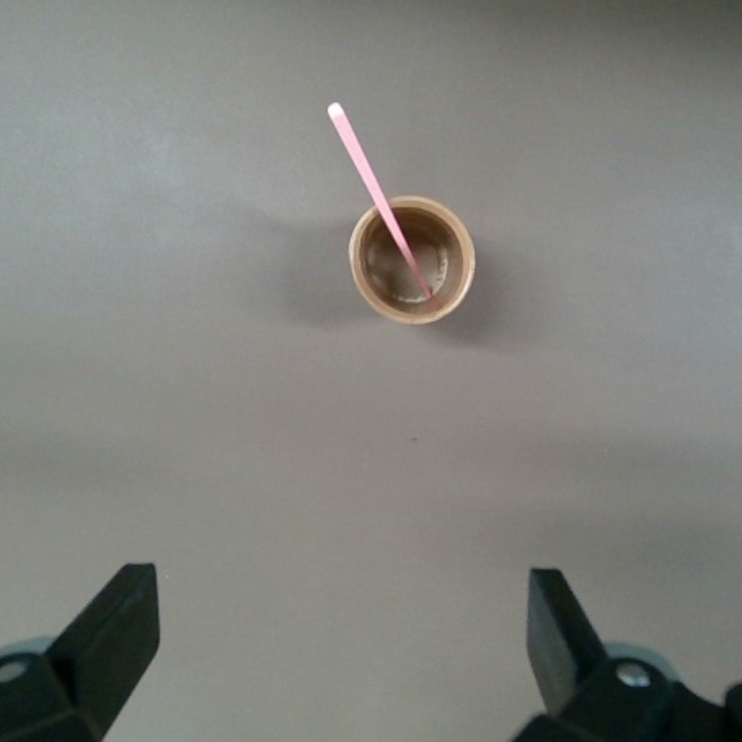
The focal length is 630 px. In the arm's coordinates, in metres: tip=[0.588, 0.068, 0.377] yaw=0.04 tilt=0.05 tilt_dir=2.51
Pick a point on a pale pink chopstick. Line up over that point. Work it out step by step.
Pale pink chopstick: at (384, 212)
Where the gripper would land: (391, 385)
Gap right in the image ≈ 0.000 m
Gap up in the image ≈ 0.128 m
Image right, in the arm's axes = (cos(yaw), sin(yaw)) = (cos(0.04), sin(0.04)) = (0.999, 0.040)
Image up, in the arm's axes = (-sin(yaw), cos(yaw)) = (-0.040, 0.999)
Move = gap right · image right + gap up · image up = 0.000 · (0.999, 0.040) + 0.128 · (-0.040, 0.999) = (-0.005, 0.128) m
Goal = tip + move = (0.588, 0.068) + (-0.005, 0.128) = (0.583, 0.196) m
Length of the move = √((-0.005)² + 0.128²) = 0.128 m
Lined up before moving (within 0.02 m)? 0.128 ≥ 0.02, so no
